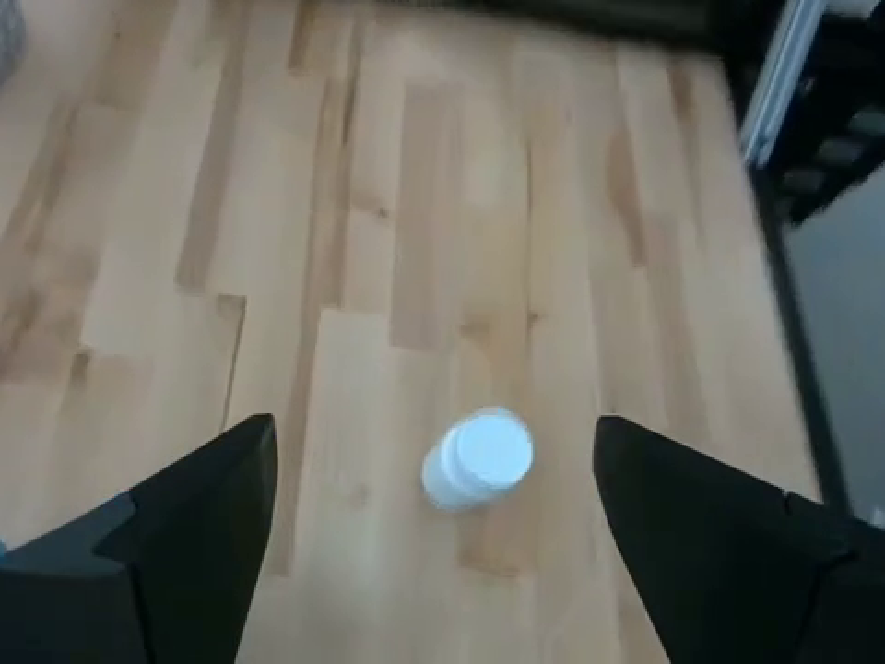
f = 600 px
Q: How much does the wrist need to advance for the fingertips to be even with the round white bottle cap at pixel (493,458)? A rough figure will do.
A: ~14 cm
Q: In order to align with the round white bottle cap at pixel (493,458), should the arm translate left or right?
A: right
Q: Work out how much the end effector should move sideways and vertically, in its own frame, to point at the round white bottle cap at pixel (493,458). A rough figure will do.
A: 4 cm right, 9 cm down
